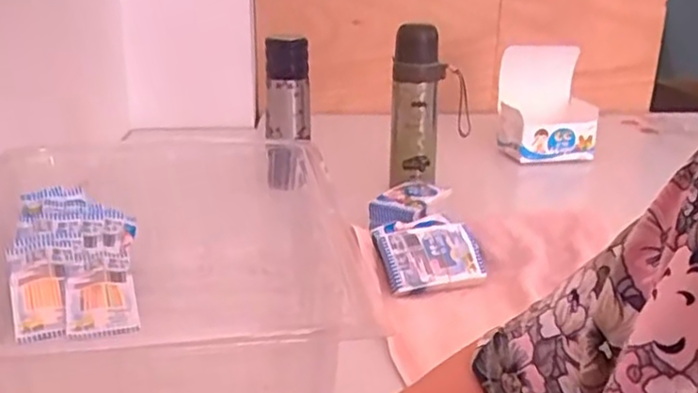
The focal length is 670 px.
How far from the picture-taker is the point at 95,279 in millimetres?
674

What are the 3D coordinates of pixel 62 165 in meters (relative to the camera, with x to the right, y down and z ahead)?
(-0.337, -0.036, 0.786)

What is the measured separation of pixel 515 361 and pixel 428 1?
4.380ft

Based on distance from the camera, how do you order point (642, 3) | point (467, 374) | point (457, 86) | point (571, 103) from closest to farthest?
point (467, 374) < point (457, 86) < point (571, 103) < point (642, 3)

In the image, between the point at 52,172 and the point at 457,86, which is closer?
the point at 52,172

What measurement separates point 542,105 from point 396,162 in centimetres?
39.2

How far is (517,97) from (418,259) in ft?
2.02

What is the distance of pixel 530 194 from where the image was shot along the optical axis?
3.877ft

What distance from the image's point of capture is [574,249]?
772 millimetres

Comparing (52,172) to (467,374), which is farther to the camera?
(52,172)

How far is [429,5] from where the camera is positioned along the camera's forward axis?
5.097ft

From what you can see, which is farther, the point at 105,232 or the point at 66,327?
the point at 105,232

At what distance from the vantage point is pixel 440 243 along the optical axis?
718mm

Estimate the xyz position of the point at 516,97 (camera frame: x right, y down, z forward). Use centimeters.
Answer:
(30.4, -18.0, 121.1)

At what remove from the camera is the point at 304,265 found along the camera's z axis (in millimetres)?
760

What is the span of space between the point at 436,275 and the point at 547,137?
0.52 meters

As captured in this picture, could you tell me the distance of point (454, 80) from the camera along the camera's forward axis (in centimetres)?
95.5

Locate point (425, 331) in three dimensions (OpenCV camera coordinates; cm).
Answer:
(7.3, 12.8, 63.3)

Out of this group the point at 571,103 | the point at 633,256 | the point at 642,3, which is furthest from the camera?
the point at 642,3

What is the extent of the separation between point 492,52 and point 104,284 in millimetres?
1124

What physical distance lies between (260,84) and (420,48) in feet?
2.06

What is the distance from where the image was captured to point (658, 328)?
0.24 metres

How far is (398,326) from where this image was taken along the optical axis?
646 millimetres
